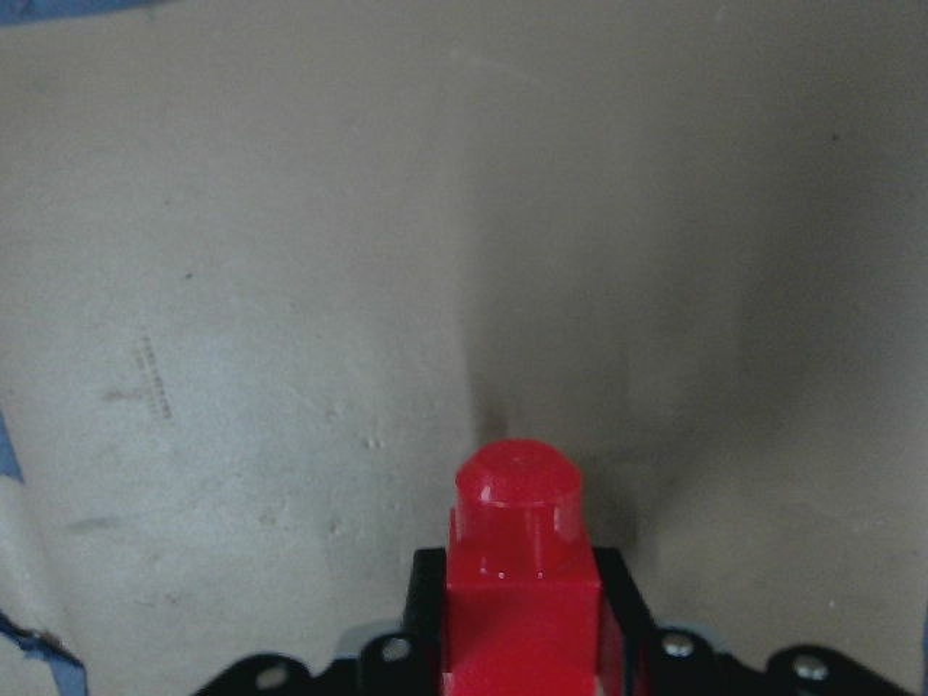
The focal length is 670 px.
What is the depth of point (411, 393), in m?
0.160
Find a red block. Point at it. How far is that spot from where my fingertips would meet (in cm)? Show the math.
Where the fingertips would meet: at (516, 590), depth ≈ 16.0 cm
Red block: at (524, 579), depth ≈ 13.6 cm
Ahead = object depth − fingertip depth = 13.6 − 16.0 = -2.4 cm
Right of the fingertips ≈ 0.0 cm
Down from the fingertips ≈ -1.1 cm
Straight-line distance = √(ahead² + right² + down²) = √((-2.4)² + 0.0² + (-1.1)²) = 2.6 cm
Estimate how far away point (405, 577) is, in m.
0.176
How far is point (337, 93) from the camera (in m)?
0.139
